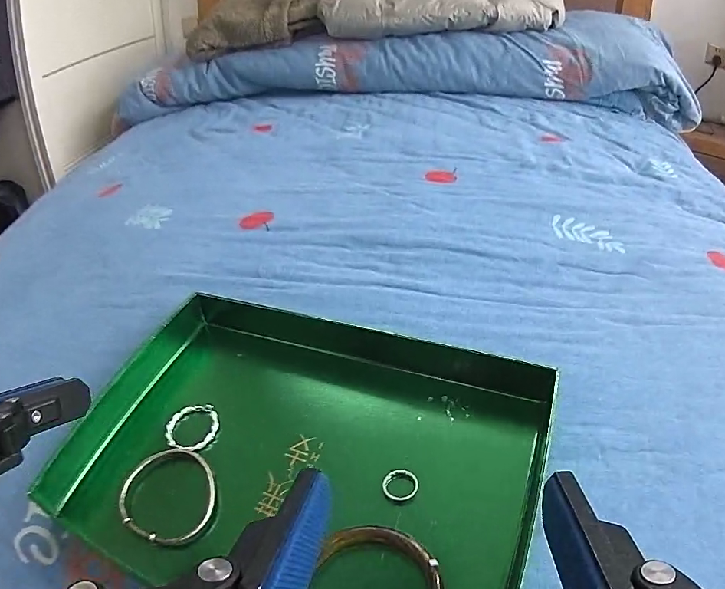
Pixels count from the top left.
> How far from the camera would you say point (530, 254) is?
0.474 m
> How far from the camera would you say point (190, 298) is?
0.388 m
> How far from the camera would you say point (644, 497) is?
0.236 m
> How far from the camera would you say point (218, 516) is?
0.257 m
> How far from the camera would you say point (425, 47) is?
1.030 m
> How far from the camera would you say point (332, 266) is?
0.471 m
